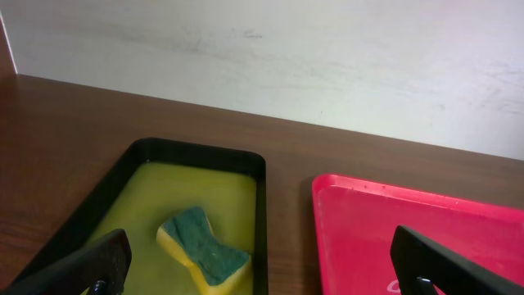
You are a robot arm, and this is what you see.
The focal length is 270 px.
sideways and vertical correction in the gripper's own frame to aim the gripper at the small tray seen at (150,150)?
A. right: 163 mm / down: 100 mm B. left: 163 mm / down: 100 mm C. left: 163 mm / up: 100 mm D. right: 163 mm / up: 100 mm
B. left: 163 mm / down: 100 mm
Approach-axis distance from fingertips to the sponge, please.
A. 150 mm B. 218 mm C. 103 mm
C. 103 mm
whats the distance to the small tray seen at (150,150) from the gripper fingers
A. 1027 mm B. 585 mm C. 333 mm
C. 333 mm
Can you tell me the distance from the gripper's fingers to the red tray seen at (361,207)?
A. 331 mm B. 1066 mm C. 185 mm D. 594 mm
A. 331 mm
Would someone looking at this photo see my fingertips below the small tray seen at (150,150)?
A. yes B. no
A. yes
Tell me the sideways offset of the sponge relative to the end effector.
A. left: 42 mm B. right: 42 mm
A. left: 42 mm
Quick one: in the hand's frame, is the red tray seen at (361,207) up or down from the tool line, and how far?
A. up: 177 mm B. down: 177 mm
B. down: 177 mm
